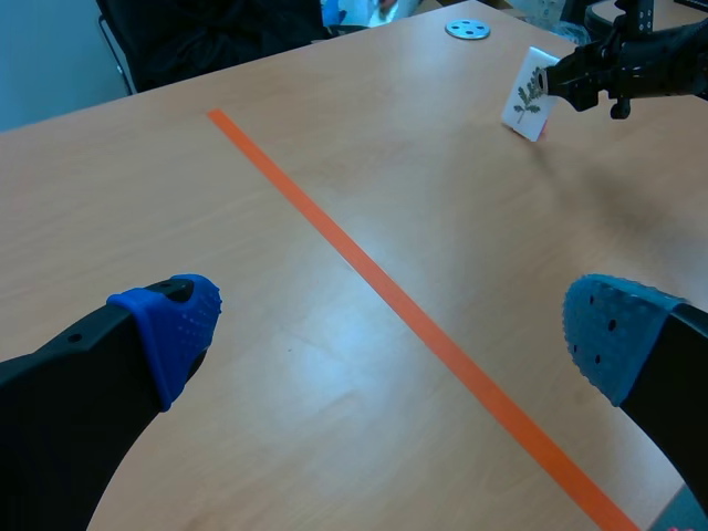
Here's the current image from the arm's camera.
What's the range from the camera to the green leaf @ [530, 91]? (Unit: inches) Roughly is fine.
20 inches
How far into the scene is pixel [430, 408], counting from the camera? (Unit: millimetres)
308 millimetres
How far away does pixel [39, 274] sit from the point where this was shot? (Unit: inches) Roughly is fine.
14 inches
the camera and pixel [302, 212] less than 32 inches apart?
Yep
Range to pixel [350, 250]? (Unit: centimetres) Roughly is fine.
39 centimetres
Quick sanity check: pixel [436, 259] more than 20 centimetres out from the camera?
Yep
